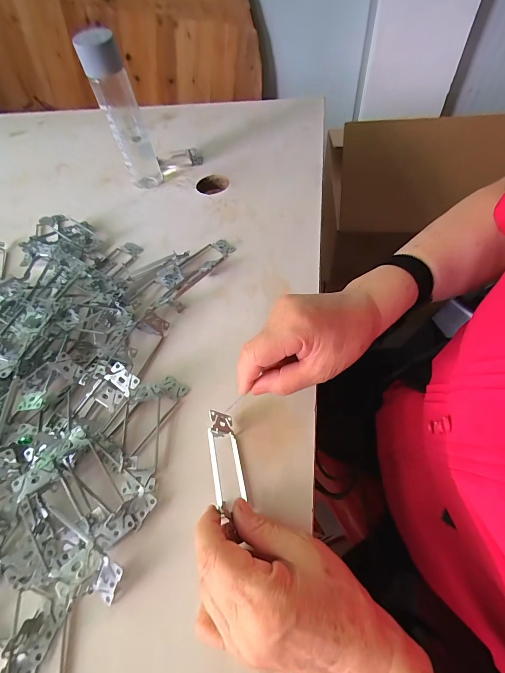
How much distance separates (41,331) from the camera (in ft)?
1.170

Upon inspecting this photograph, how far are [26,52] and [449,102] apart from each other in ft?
5.029

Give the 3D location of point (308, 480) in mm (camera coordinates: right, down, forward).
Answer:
(50, 128, 282)

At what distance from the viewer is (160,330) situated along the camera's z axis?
1.263 feet

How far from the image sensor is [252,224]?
48.3cm

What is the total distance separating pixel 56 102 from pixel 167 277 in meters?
1.356

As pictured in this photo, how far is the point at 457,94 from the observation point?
116.9 centimetres

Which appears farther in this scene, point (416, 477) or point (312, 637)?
point (416, 477)

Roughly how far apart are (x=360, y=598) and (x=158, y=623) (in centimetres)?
15.4

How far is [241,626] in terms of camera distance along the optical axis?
193mm

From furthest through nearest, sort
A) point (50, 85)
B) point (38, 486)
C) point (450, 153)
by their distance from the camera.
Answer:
point (50, 85) > point (450, 153) > point (38, 486)

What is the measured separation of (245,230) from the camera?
47.4 centimetres

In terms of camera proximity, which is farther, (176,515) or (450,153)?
(450,153)

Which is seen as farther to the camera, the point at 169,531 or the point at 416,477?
the point at 416,477

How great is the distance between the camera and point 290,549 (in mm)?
223

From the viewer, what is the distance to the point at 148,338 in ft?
1.269

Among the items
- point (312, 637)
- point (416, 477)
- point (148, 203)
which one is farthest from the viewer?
point (148, 203)

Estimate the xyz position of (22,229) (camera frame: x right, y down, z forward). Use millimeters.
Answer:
(-392, -183, 538)

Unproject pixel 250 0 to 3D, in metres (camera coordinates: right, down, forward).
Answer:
(-0.005, -1.162, 1.092)

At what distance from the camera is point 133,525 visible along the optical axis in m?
0.275

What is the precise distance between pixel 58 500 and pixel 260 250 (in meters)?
0.370

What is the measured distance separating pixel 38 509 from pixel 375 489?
1.325 ft

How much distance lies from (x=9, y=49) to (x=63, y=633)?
63.86 inches
